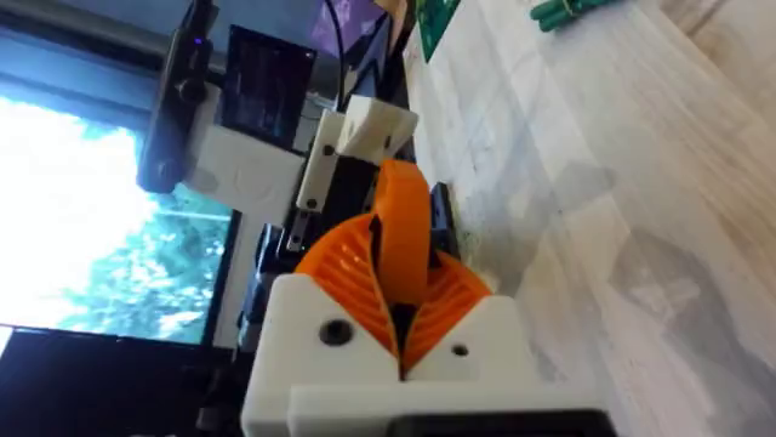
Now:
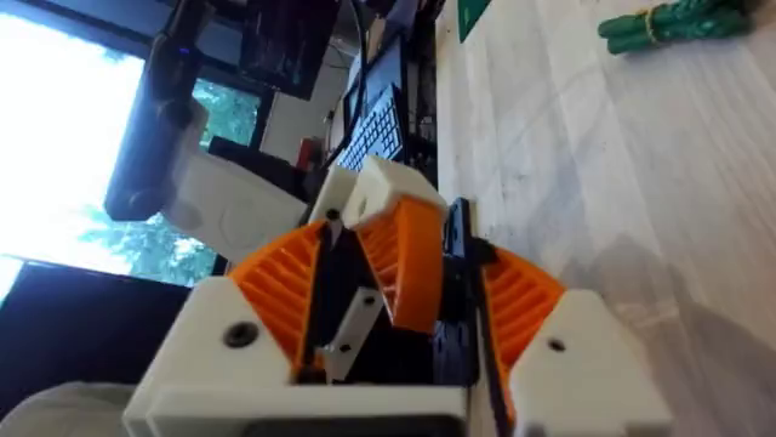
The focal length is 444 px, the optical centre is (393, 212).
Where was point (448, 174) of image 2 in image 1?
[428, 167]
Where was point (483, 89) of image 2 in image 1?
[449, 93]
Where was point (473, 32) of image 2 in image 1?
[436, 52]
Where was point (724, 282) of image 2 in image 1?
[641, 166]
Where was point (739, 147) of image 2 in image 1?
[638, 70]
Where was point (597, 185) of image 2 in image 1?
[546, 133]
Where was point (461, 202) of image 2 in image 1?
[440, 186]
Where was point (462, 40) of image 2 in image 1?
[427, 61]
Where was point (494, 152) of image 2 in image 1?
[463, 138]
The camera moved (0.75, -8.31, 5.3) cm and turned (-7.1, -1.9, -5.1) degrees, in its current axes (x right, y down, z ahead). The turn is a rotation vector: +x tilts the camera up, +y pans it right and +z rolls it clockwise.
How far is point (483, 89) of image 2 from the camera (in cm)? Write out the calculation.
Same point in image 1: (449, 93)
Lens distortion: small
Corrected for the turn = (449, 93) rotated by (7.1, 1.9, 5.1) degrees = (480, 37)
Parallax in y = 37 - 89 = -52 px
Pixels from centre = 37 - 212 = -175 px
Depth = (focal length × move down - pixels from centre × move ahead) / parallax = (444 × (-8.31) - (-175) × 5.3) / (-52) = (-3689.64 - (-927.5)) / (-52) = -2762.14 / (-52) = 53.1 cm
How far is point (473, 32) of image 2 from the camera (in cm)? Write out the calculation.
Same point in image 1: (436, 52)
Lens distortion: small
Corrected for the turn = (436, 52) rotated by (7.1, 1.9, 5.1) degrees = (471, -9)
Parallax in y = -9 - 32 = -41 px
Pixels from centre = -9 - 212 = -221 px
Depth = (focal length × move down - pixels from centre × move ahead) / parallax = (444 × (-8.31) - (-221) × 5.3) / (-41) = (-3689.64 - (-1171.3)) / (-41) = -2518.34 / (-41) = 61.4 cm
